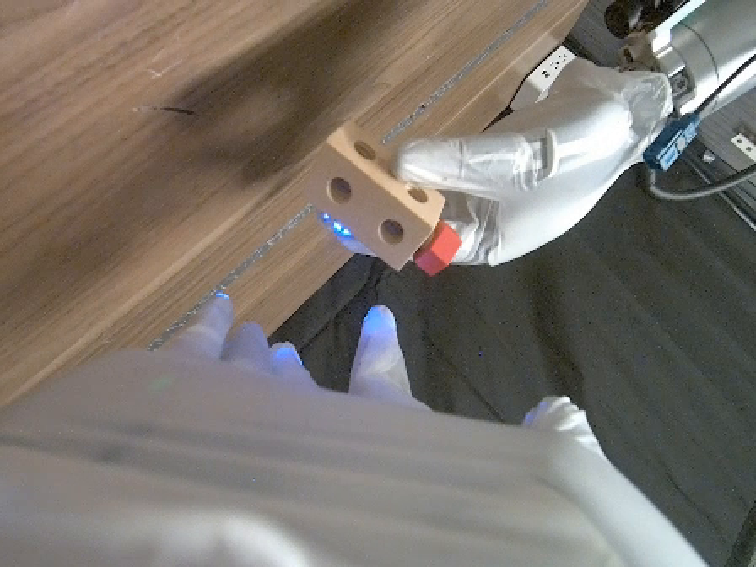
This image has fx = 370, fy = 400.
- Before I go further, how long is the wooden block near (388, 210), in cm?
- Roughly 6.0 cm.
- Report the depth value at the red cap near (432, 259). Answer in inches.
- 7.3 in, roughly.
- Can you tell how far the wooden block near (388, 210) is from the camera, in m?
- Estimated at 0.171 m.
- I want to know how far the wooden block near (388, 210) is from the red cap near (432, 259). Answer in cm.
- Approximately 3.3 cm.
